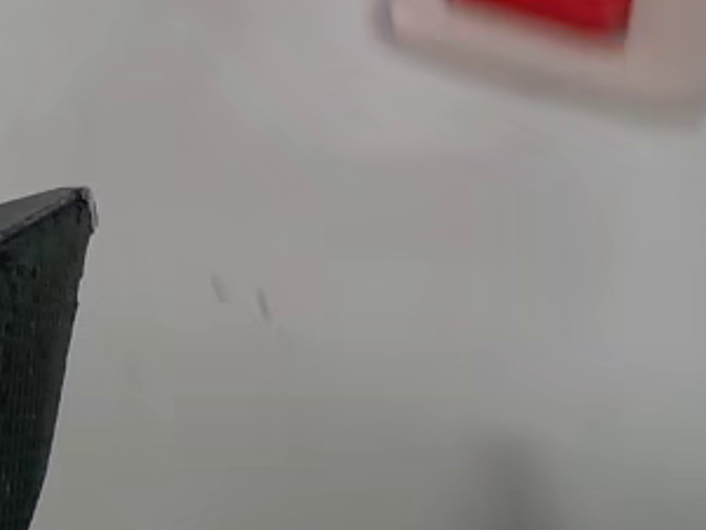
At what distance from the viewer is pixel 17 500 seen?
8.0 centimetres

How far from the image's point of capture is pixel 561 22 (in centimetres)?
16.7

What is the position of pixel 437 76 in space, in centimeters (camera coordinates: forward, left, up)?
(16.5, -1.5, 3.4)

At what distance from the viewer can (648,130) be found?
163mm

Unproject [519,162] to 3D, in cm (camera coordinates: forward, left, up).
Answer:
(15.8, -2.8, 1.8)

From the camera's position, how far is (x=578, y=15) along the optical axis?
0.541 feet

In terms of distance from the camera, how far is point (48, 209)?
89 millimetres

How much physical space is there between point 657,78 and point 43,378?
0.126 meters

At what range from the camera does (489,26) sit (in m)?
0.169

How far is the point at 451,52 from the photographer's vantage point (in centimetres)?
16.7

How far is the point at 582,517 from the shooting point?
0.128 meters

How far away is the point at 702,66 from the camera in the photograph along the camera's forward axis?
0.557 feet

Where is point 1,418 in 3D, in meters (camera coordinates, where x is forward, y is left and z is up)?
(0.076, 0.028, -0.012)
